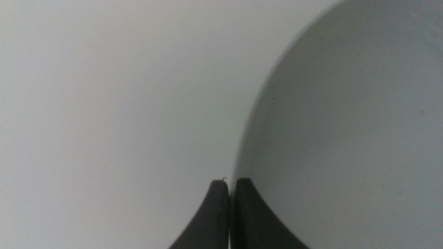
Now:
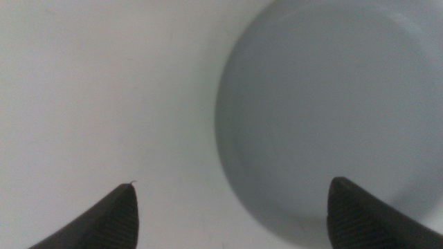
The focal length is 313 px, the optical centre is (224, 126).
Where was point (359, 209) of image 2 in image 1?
on the gripper
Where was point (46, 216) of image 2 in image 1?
out of view
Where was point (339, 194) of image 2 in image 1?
on the gripper
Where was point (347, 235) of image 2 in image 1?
on the gripper
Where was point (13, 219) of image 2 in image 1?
out of view
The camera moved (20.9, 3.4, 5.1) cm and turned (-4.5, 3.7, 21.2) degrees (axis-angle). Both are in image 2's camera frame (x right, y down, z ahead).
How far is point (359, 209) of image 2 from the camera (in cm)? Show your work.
Same point in image 1: it moves with the camera, so can't triangulate
Depth by eye: about 9.3 cm
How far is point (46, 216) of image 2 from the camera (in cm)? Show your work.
Same point in image 1: out of view, so can't triangulate
Depth by eye: about 19.8 cm
